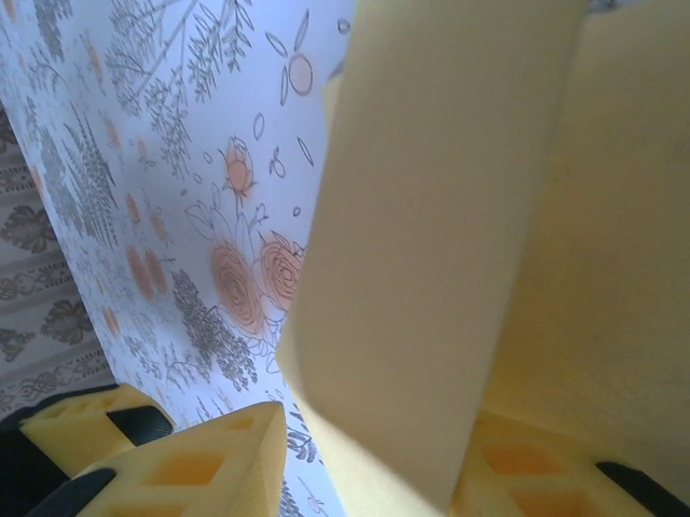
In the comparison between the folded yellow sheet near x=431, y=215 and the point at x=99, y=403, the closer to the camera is the folded yellow sheet near x=431, y=215.
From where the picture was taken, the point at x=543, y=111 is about 6 centimeters away.
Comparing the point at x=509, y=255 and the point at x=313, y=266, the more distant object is the point at x=313, y=266.
